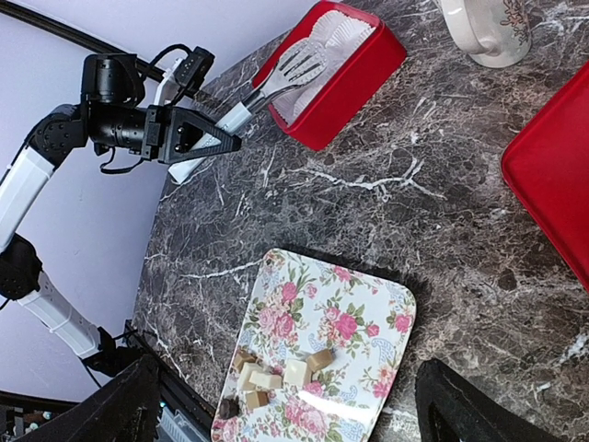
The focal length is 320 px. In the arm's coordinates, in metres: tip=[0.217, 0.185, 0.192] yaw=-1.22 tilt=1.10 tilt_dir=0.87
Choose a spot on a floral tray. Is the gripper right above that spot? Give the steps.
Floral tray: pixel (311, 306)
Going straight down, the gripper lands at: (451, 355)
Gap right in the image ≈ -0.146 m
Gap up in the image ≈ 0.064 m
Image right, in the arm's axes = (cos(yaw), sin(yaw)) = (cos(-1.22), sin(-1.22)) = (0.344, -0.939)
Image up, in the arm's axes = (-sin(yaw), cos(yaw)) = (0.939, 0.344)
Move = gap right × image right + gap up × image up = -0.146 × (0.344, -0.939) + 0.064 × (0.939, 0.344) = (0.010, 0.159) m
Target = tip + move = (0.217, 0.185) + (0.010, 0.159) = (0.227, 0.344) m
Length of the move = √(0.010² + 0.159²) = 0.159 m
Lined up (within 0.02 m)? 0.159 ≥ 0.02, so no
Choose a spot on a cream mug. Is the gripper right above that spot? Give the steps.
Cream mug: pixel (490, 29)
Going straight down, the gripper lands at: (451, 355)
Gap right in the image ≈ 0.121 m
Gap up in the image ≈ 0.235 m
Image right, in the arm's axes = (cos(yaw), sin(yaw)) = (cos(-1.22), sin(-1.22)) = (0.344, -0.939)
Image up, in the arm's axes = (-sin(yaw), cos(yaw)) = (0.939, 0.344)
Move = gap right × image right + gap up × image up = 0.121 × (0.344, -0.939) + 0.235 × (0.939, 0.344) = (0.262, -0.033) m
Target = tip + move = (0.217, 0.185) + (0.262, -0.033) = (0.479, 0.152) m
Length of the move = √(0.262² + (-0.033)²) = 0.264 m
Lined up (within 0.02 m)? 0.264 ≥ 0.02, so no
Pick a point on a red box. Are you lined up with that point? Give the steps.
Red box: pixel (381, 54)
Going straight down, the gripper lands at: (451, 355)
Gap right in the image ≈ 0.007 m, ignoring height (the point only appears left of the landing spot because of the viewpoint)
Gap up in the image ≈ 0.315 m
Image right, in the arm's axes = (cos(yaw), sin(yaw)) = (cos(-1.22), sin(-1.22)) = (0.344, -0.939)
Image up, in the arm's axes = (-sin(yaw), cos(yaw)) = (0.939, 0.344)
Move = gap right × image right + gap up × image up = 0.007 × (0.344, -0.939) + 0.315 × (0.939, 0.344) = (0.298, 0.102) m
Target = tip + move = (0.217, 0.185) + (0.298, 0.102) = (0.515, 0.287) m
Length of the move = √(0.298² + 0.102²) = 0.315 m
Lined up (within 0.02 m)? 0.315 ≥ 0.02, so no
